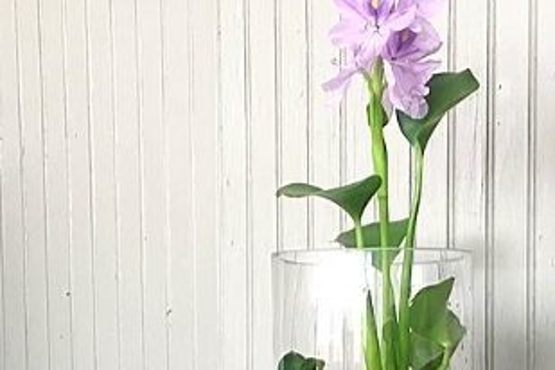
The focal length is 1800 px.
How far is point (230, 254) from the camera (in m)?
1.660
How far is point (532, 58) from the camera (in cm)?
143.2
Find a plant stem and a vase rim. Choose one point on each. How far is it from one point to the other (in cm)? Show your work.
Plant stem: pixel (383, 236), depth ≈ 131.2 cm
Vase rim: pixel (354, 252), depth ≈ 129.3 cm
Difference across the image ≈ 2.5 cm
Depth difference = 131.2 - 129.3 = 1.9 cm
Straight-line distance = √(difference across the image² + depth difference²) = √(2.5² + 1.9²) = 3.1 cm
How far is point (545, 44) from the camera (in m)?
1.424
